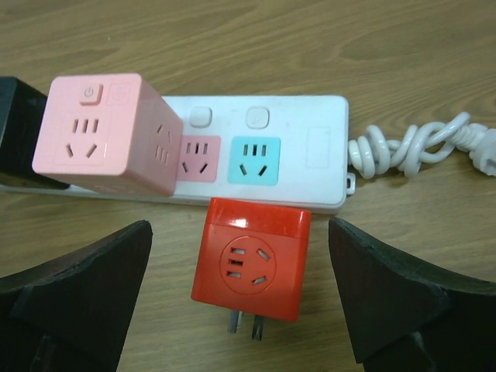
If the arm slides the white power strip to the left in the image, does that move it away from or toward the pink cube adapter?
toward
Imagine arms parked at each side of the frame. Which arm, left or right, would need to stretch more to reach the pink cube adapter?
right
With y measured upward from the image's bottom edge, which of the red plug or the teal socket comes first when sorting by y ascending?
the red plug
